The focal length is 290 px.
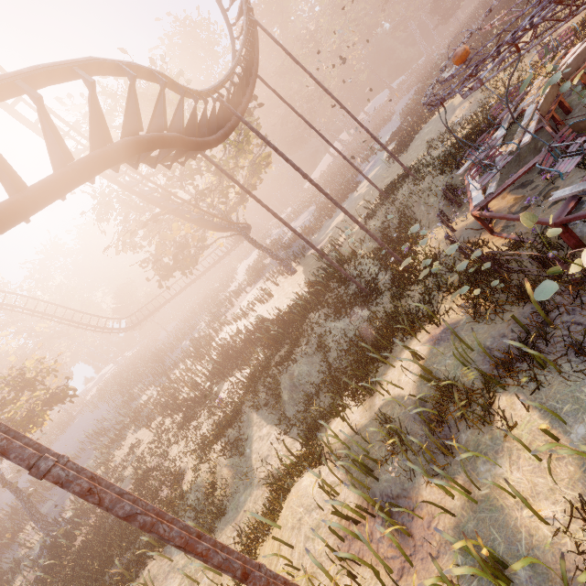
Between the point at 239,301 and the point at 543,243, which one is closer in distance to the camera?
the point at 543,243

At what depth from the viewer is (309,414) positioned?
11742 mm

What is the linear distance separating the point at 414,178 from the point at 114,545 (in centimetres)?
2298

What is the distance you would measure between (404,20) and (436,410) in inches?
3350

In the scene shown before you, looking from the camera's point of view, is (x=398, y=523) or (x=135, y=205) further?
(x=135, y=205)

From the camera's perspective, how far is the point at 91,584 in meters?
12.0

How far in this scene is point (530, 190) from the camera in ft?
31.3

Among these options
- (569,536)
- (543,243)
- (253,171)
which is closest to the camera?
(569,536)

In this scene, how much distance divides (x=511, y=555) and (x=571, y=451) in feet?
5.80

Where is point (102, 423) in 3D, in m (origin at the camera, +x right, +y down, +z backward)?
(-20.61, 14.08, -31.62)

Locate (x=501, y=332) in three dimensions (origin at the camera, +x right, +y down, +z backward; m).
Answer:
(4.81, 0.92, -6.76)

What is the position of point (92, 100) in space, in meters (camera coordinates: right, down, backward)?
(-3.54, -3.41, -5.18)

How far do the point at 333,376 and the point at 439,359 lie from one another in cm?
487

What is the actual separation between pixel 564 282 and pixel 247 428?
1229cm

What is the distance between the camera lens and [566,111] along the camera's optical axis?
31.2ft

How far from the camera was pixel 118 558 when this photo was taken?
12.4 metres

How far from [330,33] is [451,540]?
78222 millimetres

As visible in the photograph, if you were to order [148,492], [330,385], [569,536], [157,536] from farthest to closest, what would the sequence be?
1. [148,492]
2. [330,385]
3. [569,536]
4. [157,536]

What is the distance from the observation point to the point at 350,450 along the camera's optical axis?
8.03m

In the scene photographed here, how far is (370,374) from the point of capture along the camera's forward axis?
9.94 meters

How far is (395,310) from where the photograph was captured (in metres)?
11.0

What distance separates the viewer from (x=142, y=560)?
10922 millimetres

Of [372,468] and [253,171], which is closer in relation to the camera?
[372,468]
